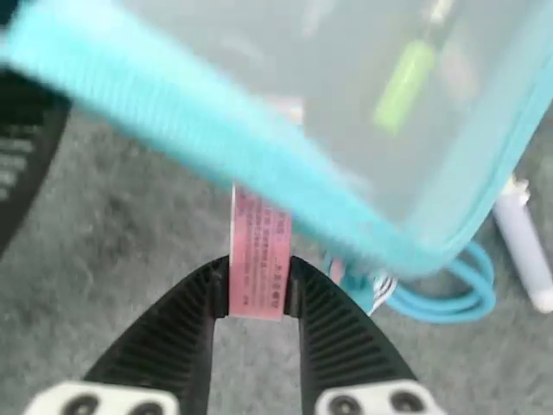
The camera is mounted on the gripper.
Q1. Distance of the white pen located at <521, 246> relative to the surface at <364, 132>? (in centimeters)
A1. The distance from the surface at <364, 132> to the white pen located at <521, 246> is 9.4 cm.

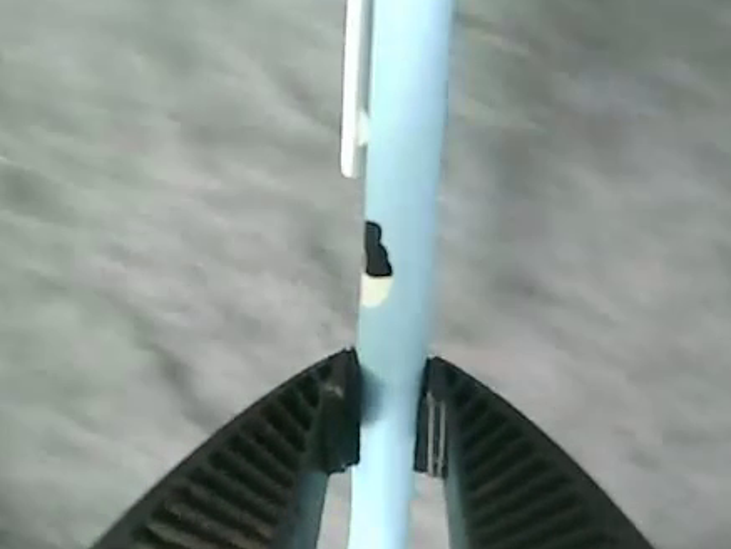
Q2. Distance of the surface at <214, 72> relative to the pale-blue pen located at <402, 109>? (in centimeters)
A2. The distance from the pale-blue pen located at <402, 109> to the surface at <214, 72> is 6.1 cm.

